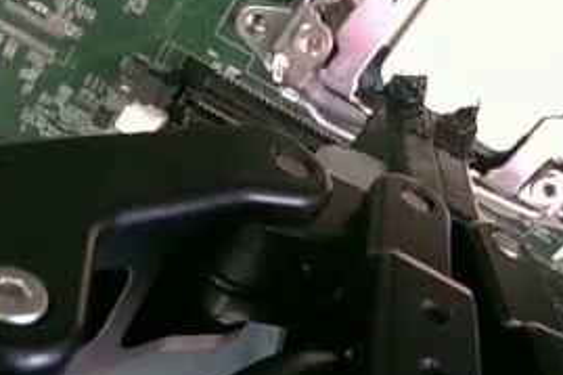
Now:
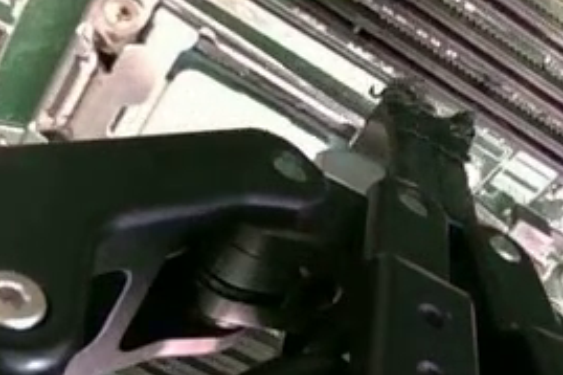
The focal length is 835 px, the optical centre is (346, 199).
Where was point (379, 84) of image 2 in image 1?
out of view
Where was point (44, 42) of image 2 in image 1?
out of view
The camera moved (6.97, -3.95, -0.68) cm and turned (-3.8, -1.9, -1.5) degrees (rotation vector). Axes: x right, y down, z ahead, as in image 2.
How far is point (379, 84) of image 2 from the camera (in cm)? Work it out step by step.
Same point in image 1: out of view, so can't triangulate
Depth by eye ~ 17.9 cm
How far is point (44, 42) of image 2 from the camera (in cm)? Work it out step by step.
Same point in image 1: out of view, so can't triangulate
Depth by eye ~ 18.1 cm
